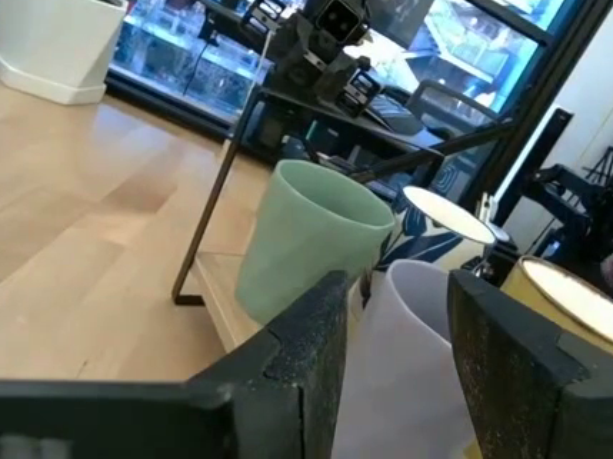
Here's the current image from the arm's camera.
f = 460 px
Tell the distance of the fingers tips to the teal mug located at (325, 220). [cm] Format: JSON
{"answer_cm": 17.5}
